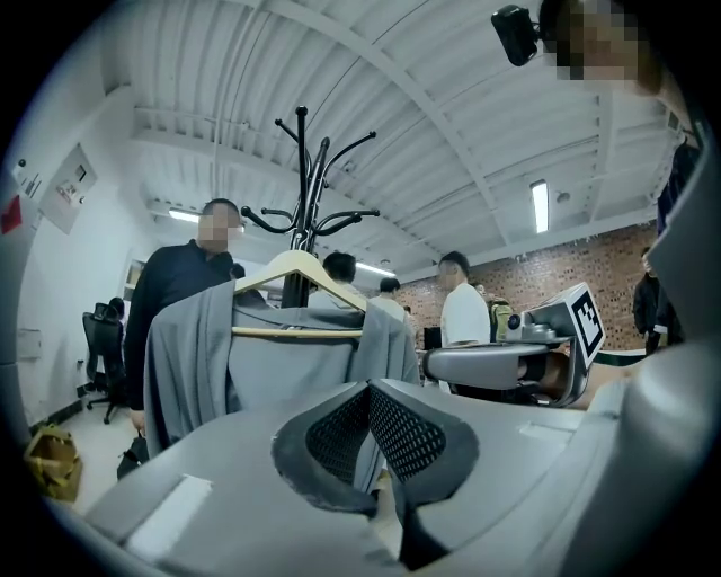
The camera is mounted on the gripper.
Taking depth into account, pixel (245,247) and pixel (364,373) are 370.3cm apart.
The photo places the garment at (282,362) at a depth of 21.7cm.
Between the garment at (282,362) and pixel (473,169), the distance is 216.9cm.
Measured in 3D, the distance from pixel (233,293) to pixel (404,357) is 31.3cm.
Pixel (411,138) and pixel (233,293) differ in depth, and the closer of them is pixel (233,293).
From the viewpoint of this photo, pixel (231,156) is 123.2cm away.
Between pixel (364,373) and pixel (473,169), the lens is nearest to pixel (364,373).
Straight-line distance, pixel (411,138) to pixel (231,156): 184.9cm.
